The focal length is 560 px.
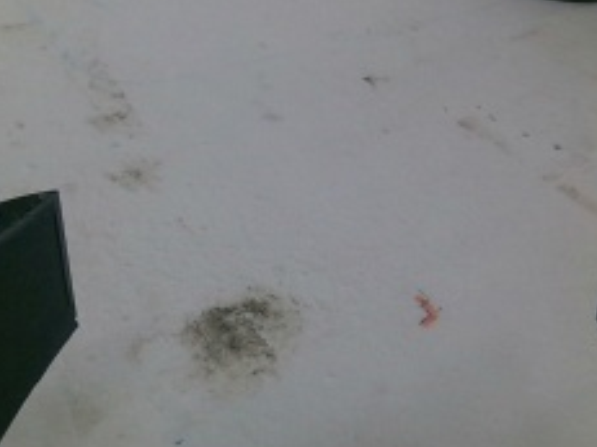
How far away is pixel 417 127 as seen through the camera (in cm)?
24.0

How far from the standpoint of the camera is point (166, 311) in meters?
0.154

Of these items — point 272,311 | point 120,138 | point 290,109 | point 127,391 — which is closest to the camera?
point 127,391

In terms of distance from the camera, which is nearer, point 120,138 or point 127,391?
point 127,391

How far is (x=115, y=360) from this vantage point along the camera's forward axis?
0.462ft

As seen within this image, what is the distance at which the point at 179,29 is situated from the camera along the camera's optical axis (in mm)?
287

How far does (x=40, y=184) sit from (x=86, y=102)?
55 mm

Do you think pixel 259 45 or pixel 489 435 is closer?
pixel 489 435

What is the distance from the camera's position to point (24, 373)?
77mm

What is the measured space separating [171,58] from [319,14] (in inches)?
4.06

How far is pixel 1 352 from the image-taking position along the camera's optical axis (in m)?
0.072

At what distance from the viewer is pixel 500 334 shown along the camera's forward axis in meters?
0.162

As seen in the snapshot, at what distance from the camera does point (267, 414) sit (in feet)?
0.444

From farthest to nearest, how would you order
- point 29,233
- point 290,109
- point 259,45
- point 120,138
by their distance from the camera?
point 259,45 > point 290,109 > point 120,138 > point 29,233

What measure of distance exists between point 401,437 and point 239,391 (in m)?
0.040

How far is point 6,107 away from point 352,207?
142 millimetres

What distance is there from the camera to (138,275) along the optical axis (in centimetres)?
16.2

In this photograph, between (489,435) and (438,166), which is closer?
(489,435)

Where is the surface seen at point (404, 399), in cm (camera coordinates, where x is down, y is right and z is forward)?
(4.4, 2.6, 14.3)

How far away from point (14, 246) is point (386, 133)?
180 mm

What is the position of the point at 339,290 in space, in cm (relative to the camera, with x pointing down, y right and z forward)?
(2.0, 1.2, 16.7)

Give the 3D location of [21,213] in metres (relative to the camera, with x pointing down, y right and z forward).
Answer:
(-0.002, -0.041, 0.081)

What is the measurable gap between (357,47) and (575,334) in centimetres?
18.5
